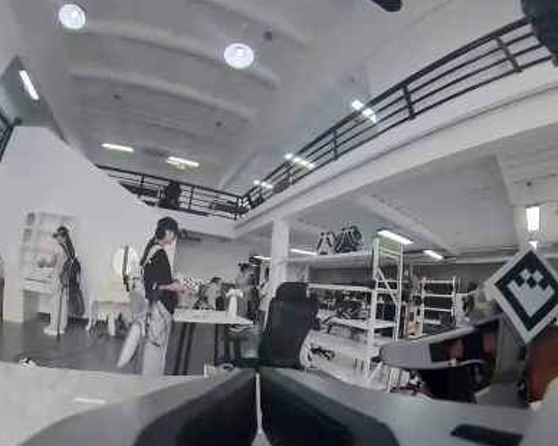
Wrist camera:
Q1. depth from camera for point (318, 110)
A1. 5.48 meters.

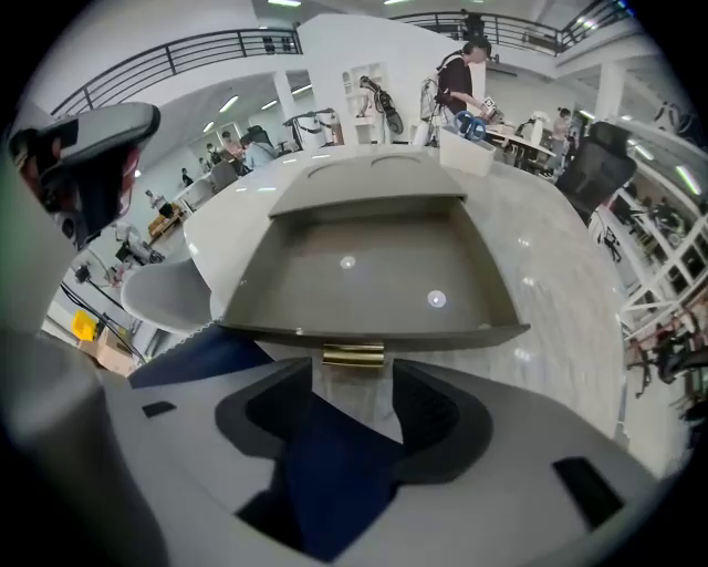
Q2. depth from camera for point (238, 253)
A2. 0.23 meters.

